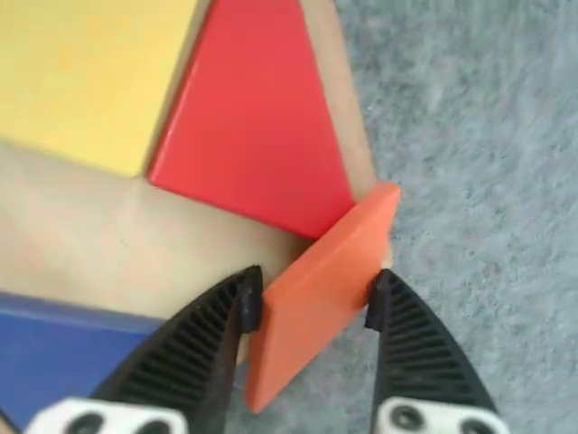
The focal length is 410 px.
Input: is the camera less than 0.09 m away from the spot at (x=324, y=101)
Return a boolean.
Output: False
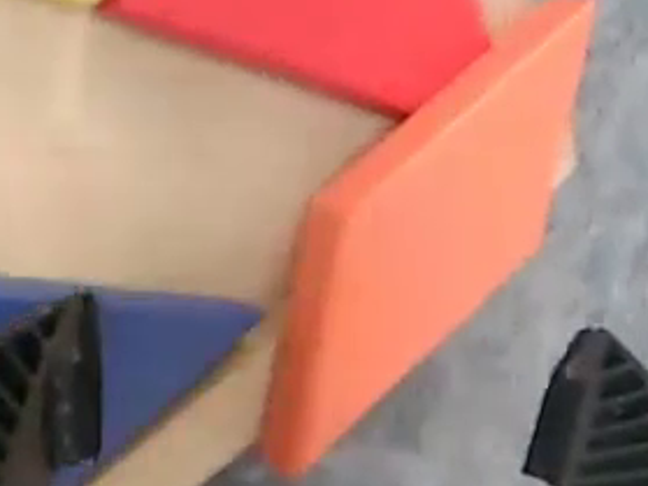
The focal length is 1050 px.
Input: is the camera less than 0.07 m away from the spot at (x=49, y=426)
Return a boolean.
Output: False
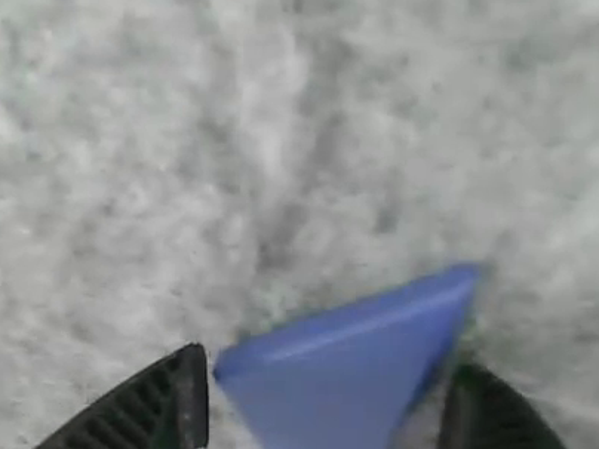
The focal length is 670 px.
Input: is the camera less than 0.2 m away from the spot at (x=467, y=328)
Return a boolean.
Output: True
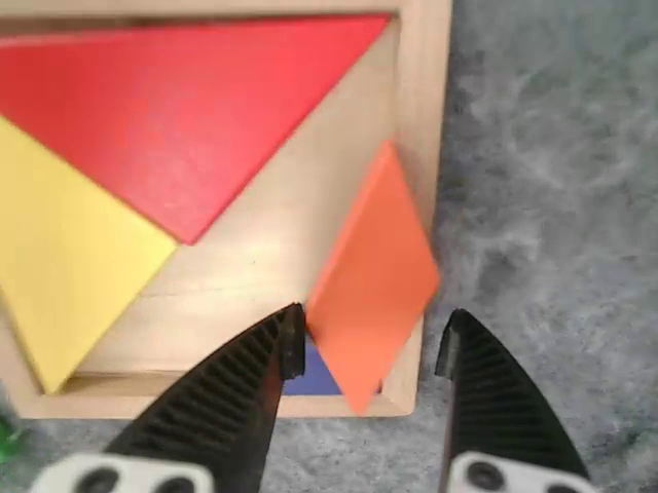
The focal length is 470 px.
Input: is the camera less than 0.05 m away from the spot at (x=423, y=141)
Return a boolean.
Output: False
